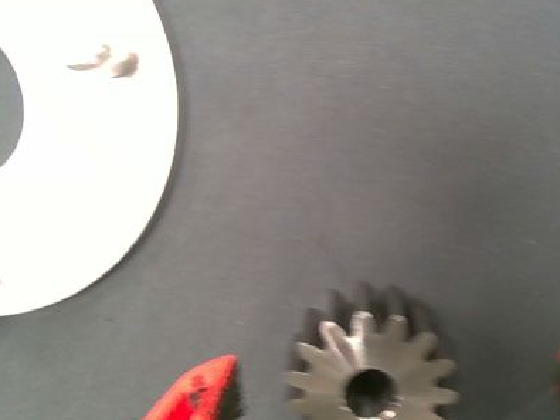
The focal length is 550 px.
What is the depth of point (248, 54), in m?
0.17
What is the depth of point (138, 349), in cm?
18.4
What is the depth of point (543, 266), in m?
0.18
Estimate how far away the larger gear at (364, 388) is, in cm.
15.7
